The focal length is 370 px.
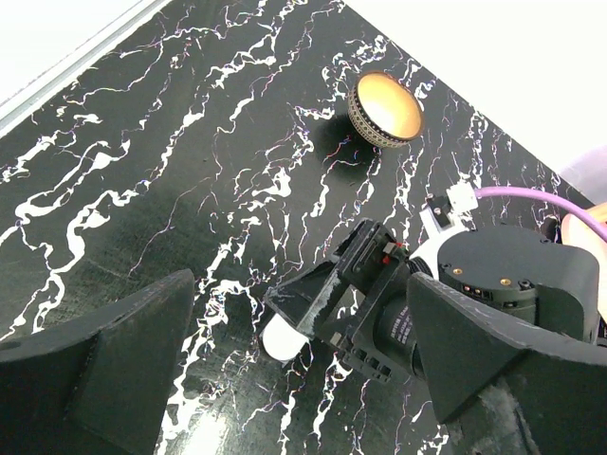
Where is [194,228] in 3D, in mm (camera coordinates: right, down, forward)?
(-110, -2, 369)

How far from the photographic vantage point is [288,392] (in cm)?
35.0

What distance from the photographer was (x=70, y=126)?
35.2 cm

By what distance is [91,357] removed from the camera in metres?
0.078

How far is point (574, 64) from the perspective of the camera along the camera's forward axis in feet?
1.951

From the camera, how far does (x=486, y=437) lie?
0.282 ft

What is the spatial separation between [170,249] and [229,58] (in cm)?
27.3

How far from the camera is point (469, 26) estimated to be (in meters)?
0.605

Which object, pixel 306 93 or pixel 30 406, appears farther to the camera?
pixel 306 93

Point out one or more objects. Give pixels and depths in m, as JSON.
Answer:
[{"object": "case", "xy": [283, 336], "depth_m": 0.347}]

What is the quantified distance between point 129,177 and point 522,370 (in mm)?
366

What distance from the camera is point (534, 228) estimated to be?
2.109ft

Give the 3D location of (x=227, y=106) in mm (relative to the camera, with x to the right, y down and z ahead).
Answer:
(-94, -150, 445)

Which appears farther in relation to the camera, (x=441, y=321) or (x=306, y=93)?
(x=306, y=93)

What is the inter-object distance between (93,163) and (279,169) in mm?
196

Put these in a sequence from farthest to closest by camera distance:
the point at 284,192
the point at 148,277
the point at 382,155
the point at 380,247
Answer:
1. the point at 382,155
2. the point at 284,192
3. the point at 148,277
4. the point at 380,247

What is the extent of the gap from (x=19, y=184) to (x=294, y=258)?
26.1 centimetres

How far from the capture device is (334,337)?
27.5 cm
